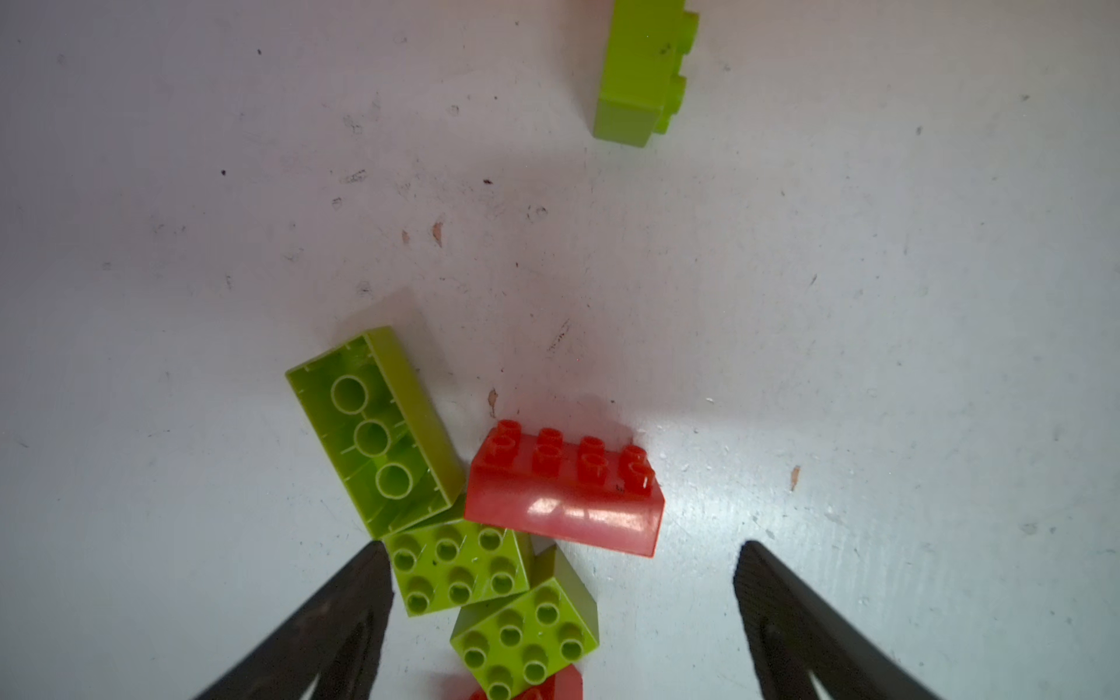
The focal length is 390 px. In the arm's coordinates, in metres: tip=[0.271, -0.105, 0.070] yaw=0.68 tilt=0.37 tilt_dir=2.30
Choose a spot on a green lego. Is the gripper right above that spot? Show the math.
Green lego: at (375, 421)
Where the gripper would land: (561, 502)
Offset right in the image ~ -0.065 m
Offset up in the image ~ 0.022 m
Image right, in the arm's axes = (cos(yaw), sin(yaw)) = (cos(0.68), sin(0.68)) = (0.778, 0.629)
Image up, in the arm's axes = (-sin(yaw), cos(yaw)) = (-0.629, 0.778)
Move = offset right * image right + offset up * image up = -0.065 * (0.778, 0.629) + 0.022 * (-0.629, 0.778) = (-0.064, -0.024) m
Target = tip + move = (0.271, -0.105) + (-0.064, -0.024) = (0.207, -0.129) m
Distance to move = sqrt((-0.064)**2 + (-0.024)**2) = 0.068 m
Lined up (within 0.02 m)? 0.068 >= 0.02, so no
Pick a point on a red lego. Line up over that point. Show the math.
Red lego: at (557, 489)
Where the gripper would land: (561, 502)
Offset right in the image ~ -0.001 m
Offset up in the image ~ 0.003 m
Image right, in the arm's axes = (cos(yaw), sin(yaw)) = (cos(0.68), sin(0.68)) = (0.778, 0.629)
Image up, in the arm's axes = (-sin(yaw), cos(yaw)) = (-0.629, 0.778)
Move = offset right * image right + offset up * image up = -0.001 * (0.778, 0.629) + 0.003 * (-0.629, 0.778) = (-0.003, 0.002) m
Target = tip + move = (0.271, -0.105) + (-0.003, 0.002) = (0.268, -0.103) m
Distance to move = sqrt((-0.003)**2 + 0.002**2) = 0.004 m
Lined up to begin with (within 0.02 m)? 0.004 < 0.02, so yes
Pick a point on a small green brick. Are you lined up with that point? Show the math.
Small green brick: at (461, 562)
Where the gripper would land: (561, 502)
Offset right in the image ~ -0.037 m
Offset up in the image ~ -0.029 m
Image right, in the arm's axes = (cos(yaw), sin(yaw)) = (cos(0.68), sin(0.68)) = (0.778, 0.629)
Image up, in the arm's axes = (-sin(yaw), cos(yaw)) = (-0.629, 0.778)
Move = offset right * image right + offset up * image up = -0.037 * (0.778, 0.629) + (-0.029) * (-0.629, 0.778) = (-0.011, -0.046) m
Target = tip + move = (0.271, -0.105) + (-0.011, -0.046) = (0.260, -0.151) m
Distance to move = sqrt((-0.011)**2 + (-0.046)**2) = 0.047 m
Lined up (within 0.02 m)? 0.047 >= 0.02, so no
